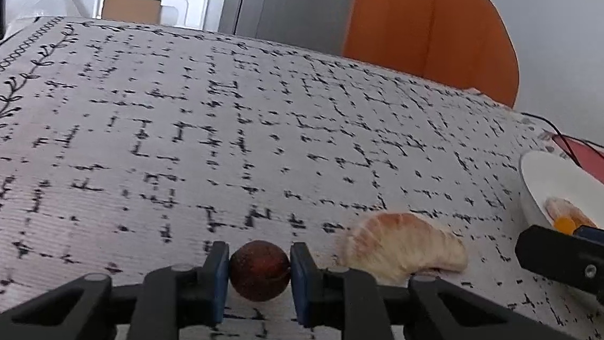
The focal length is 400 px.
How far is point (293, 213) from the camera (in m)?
0.21
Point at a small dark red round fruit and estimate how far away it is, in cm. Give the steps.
Location: (258, 269)
Edge pixels: (259, 240), (259, 302)
Size in pixels = 302 - 240 = 62 px
Real size ≈ 2.2 cm
Depth = focal length · real size / size in pixels = 400 · 2.2 / 62 = 14.2 cm
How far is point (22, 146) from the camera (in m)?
0.20
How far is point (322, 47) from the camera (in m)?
1.69
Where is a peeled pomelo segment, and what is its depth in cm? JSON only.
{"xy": [403, 249], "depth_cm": 19.5}
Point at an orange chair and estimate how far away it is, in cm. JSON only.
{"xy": [430, 27], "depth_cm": 74.2}
